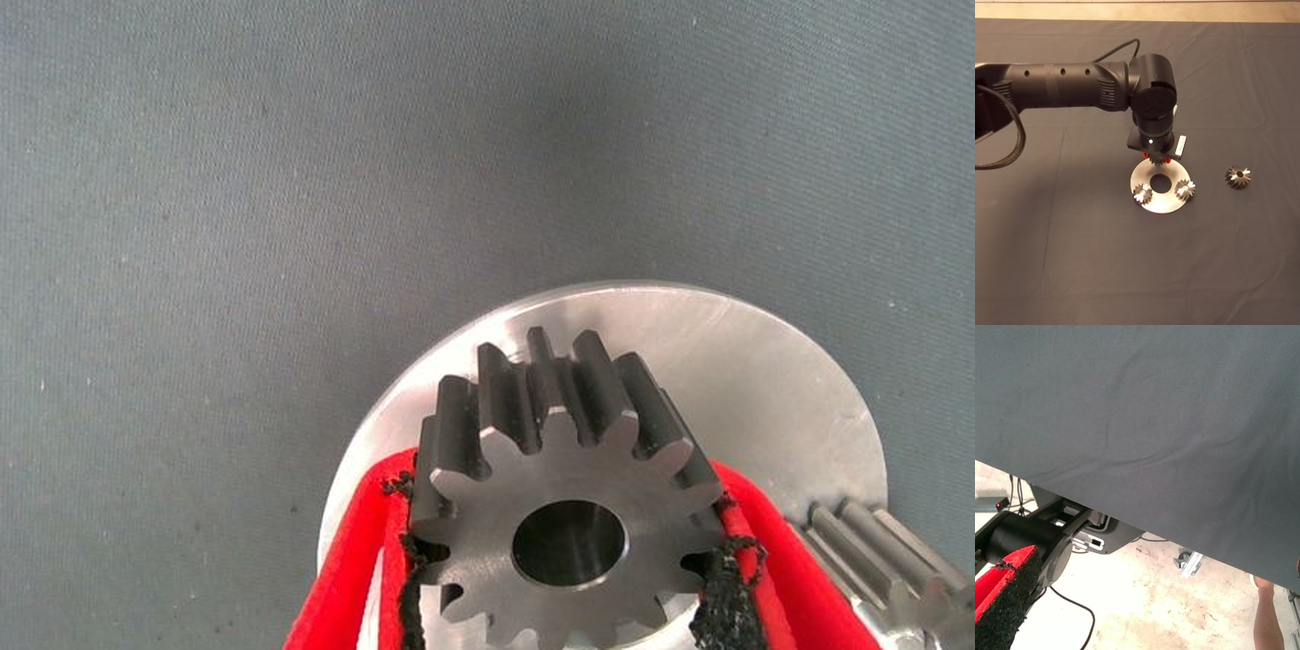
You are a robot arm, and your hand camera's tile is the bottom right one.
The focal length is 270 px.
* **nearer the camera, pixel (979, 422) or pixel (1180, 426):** pixel (1180, 426)
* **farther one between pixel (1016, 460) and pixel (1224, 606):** pixel (1224, 606)
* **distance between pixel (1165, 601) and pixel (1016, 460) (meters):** 1.673
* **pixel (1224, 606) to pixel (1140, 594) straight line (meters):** 0.549
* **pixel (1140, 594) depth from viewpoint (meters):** 1.780
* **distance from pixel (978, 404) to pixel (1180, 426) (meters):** 0.222
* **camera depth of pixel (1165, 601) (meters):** 1.757
